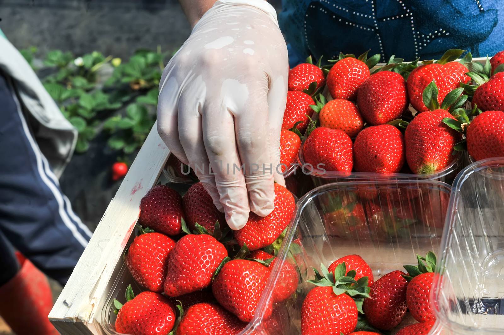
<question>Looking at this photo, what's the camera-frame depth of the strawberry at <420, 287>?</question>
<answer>about 52.9cm</answer>
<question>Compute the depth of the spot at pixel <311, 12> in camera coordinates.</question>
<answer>about 72.9cm</answer>
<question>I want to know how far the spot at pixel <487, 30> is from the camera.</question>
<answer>about 68.6cm</answer>
